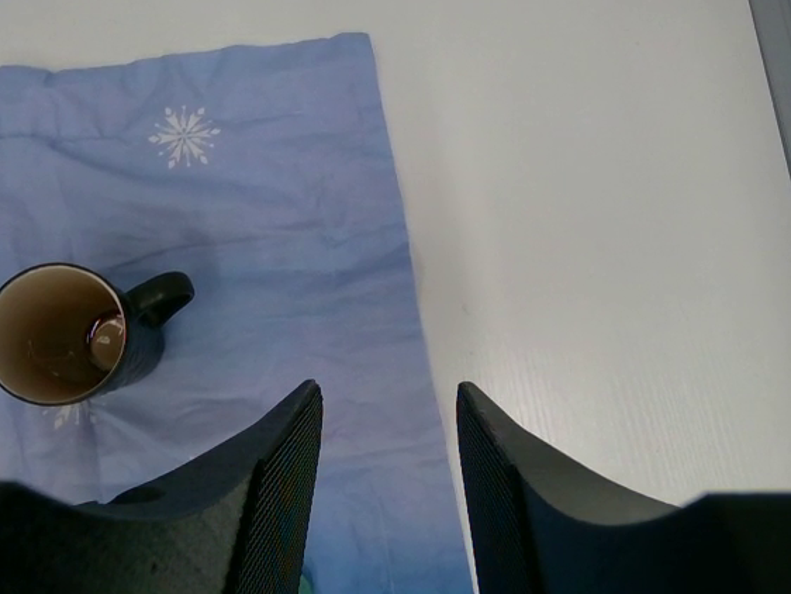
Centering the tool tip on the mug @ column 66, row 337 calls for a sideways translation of 7.1 in left.
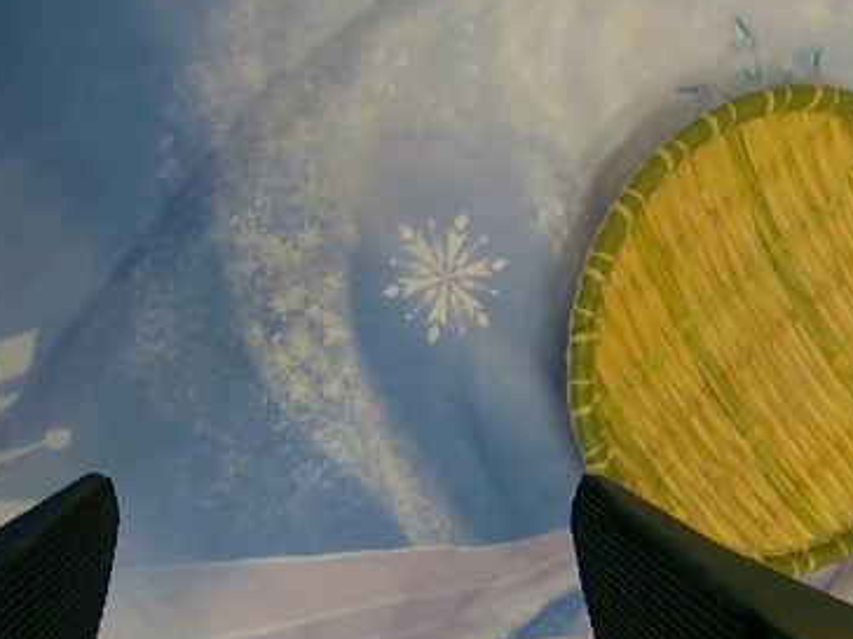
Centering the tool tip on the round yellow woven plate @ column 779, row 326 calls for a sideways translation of 6.2 in right.
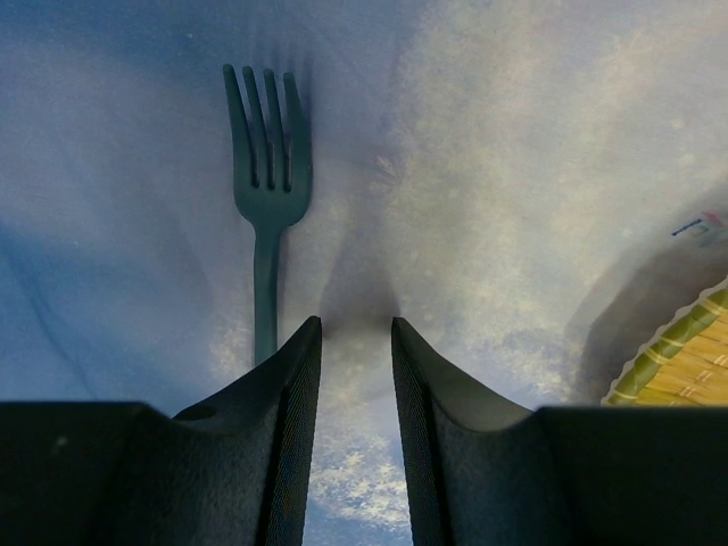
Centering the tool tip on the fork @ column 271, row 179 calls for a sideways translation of 0.9 in left.
